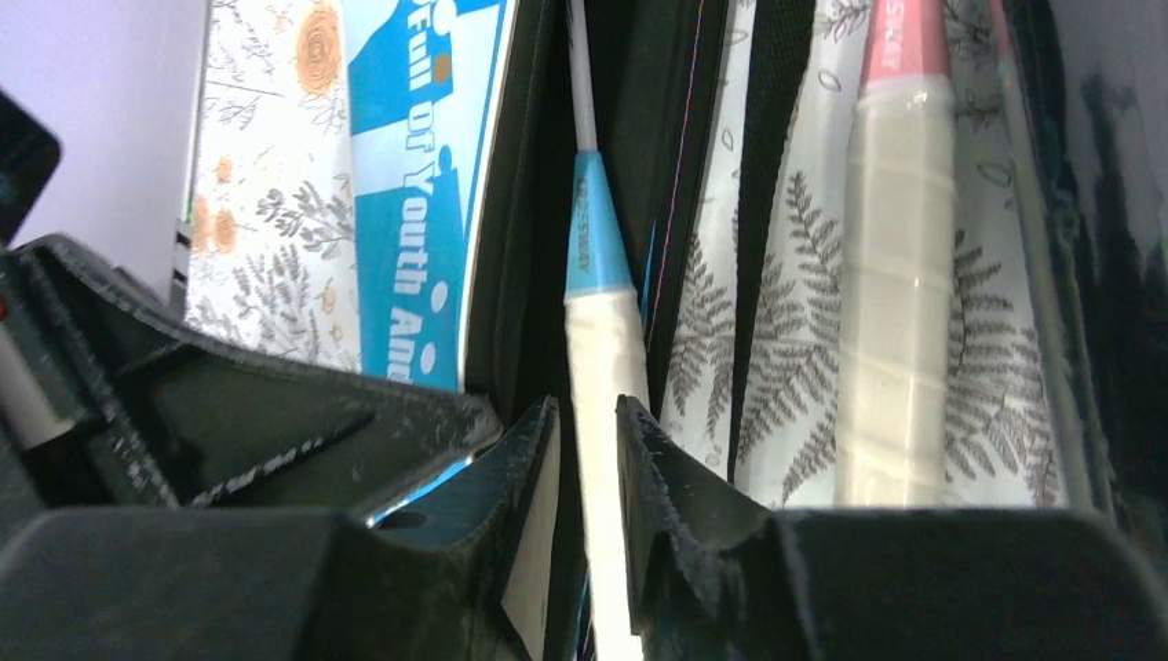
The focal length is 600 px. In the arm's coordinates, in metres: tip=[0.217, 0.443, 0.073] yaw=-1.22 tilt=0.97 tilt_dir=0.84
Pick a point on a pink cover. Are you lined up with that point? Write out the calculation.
Pink cover: at (906, 54)
Spot straight below the gripper: (697, 380)
Error right in the picture ≈ 0.066 m
Error up in the picture ≈ 0.087 m
Picture right, in the arm's axes = (cos(yaw), sin(yaw)) = (cos(-1.22), sin(-1.22)) = (0.344, -0.939)
Picture up, in the arm's axes = (-sin(yaw), cos(yaw)) = (0.939, 0.344)
Move = error right · picture right + error up · picture up = 0.066 · (0.344, -0.939) + 0.087 · (0.939, 0.344) = (0.104, -0.032) m
Target = tip + move = (0.217, 0.443) + (0.104, -0.032) = (0.321, 0.411) m
Length of the move = √(0.104² + (-0.032)²) = 0.109 m
Lined up (within 0.02 m)? 0.109 ≥ 0.02, so no
